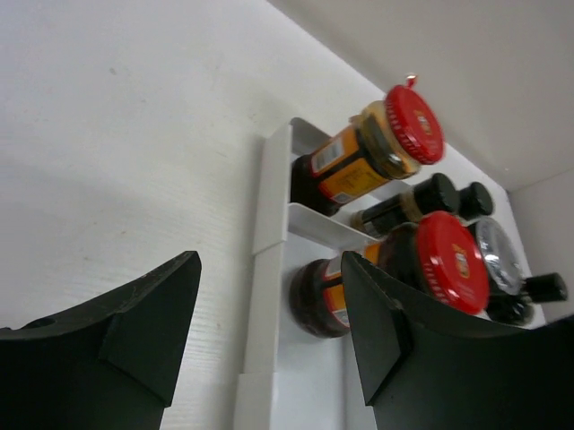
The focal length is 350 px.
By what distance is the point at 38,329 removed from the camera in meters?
0.069

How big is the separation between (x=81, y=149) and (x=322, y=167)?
18.3 centimetres

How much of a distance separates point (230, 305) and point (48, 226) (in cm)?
13.1

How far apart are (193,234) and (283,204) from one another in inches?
2.89

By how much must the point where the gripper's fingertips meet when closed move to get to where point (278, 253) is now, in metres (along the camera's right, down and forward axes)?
(0.003, 0.009, 0.112)

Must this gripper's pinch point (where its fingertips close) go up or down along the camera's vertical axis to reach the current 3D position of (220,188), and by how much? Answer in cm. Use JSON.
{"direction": "up", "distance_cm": 4.3}

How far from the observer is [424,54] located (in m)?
0.540

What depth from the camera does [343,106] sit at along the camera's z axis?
47.6cm

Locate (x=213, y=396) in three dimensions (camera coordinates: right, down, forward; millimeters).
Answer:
(-45, 117, 231)

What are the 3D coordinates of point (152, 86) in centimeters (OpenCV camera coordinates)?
(-10.8, -11.2, 29.2)

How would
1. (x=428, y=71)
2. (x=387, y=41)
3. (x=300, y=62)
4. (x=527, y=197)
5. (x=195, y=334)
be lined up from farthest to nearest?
1. (x=527, y=197)
2. (x=428, y=71)
3. (x=387, y=41)
4. (x=300, y=62)
5. (x=195, y=334)

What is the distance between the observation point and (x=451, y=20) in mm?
490

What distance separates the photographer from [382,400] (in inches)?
3.54

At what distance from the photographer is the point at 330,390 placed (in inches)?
11.29

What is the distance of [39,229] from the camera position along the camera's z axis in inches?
8.05

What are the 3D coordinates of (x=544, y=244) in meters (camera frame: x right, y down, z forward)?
(0.579, 0.053, 0.757)

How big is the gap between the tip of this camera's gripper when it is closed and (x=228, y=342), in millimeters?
129

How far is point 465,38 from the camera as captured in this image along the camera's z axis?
1.681 ft

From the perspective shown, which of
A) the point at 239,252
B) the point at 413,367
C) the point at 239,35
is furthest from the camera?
the point at 239,35

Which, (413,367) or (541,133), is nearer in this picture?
(413,367)

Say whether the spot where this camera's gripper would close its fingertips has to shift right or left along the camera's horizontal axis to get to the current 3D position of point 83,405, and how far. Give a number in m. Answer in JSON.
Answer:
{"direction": "left", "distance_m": 0.034}

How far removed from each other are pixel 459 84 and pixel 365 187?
16.71 inches

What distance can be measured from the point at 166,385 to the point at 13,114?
0.209 metres

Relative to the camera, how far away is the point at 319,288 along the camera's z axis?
266mm

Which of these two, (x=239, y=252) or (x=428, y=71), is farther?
(x=428, y=71)

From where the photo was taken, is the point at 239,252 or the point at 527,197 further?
the point at 527,197

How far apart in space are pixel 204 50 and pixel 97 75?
0.393ft
